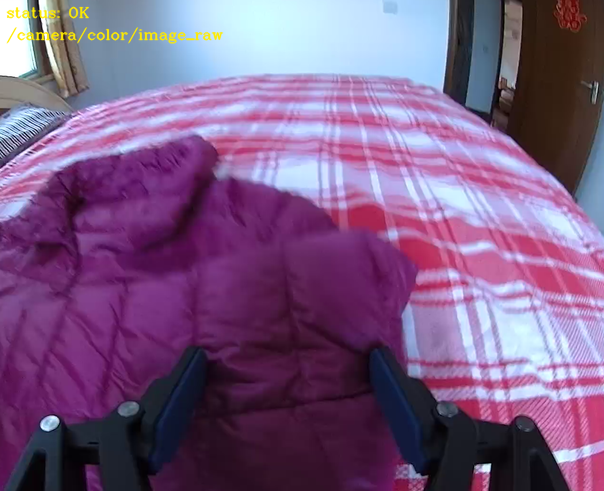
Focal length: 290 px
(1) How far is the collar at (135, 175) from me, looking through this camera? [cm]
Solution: 25.8 cm
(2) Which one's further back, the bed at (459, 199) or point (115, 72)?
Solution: Point (115, 72)
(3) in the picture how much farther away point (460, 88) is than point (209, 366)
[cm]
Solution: 264.6 cm
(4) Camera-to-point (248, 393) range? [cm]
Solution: 9.4 cm
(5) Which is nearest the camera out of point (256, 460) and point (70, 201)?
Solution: Point (256, 460)
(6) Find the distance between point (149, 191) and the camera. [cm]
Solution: 24.6 cm
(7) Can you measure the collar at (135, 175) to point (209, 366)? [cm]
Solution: 24.0 cm
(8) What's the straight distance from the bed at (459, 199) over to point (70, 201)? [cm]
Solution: 40.2 cm
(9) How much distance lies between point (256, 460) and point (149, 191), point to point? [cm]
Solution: 24.6 cm
